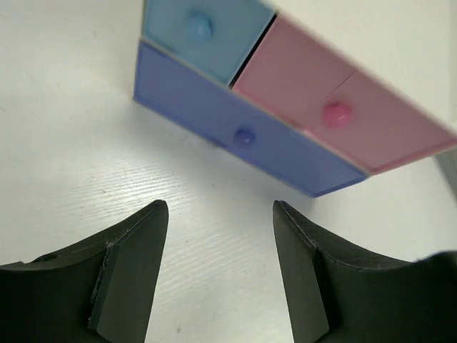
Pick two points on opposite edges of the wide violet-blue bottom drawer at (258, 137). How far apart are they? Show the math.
True size ≈ 21.6 cm
Opposite edges: (136, 69), (345, 186)
Size in the image = √((345 − 136)² + (186 − 69)²) = 240 px
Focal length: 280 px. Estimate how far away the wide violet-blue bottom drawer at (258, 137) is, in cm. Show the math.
Distance = focal length × true size / size in the image = 280 × 21.6 / 240 = 25.2 cm
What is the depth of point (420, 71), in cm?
18.9
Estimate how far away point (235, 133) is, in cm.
26.0
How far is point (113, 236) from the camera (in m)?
0.093
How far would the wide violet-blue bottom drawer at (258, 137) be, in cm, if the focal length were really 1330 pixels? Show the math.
Distance = focal length × true size / size in the image = 1330 × 21.6 / 240 = 119.7 cm
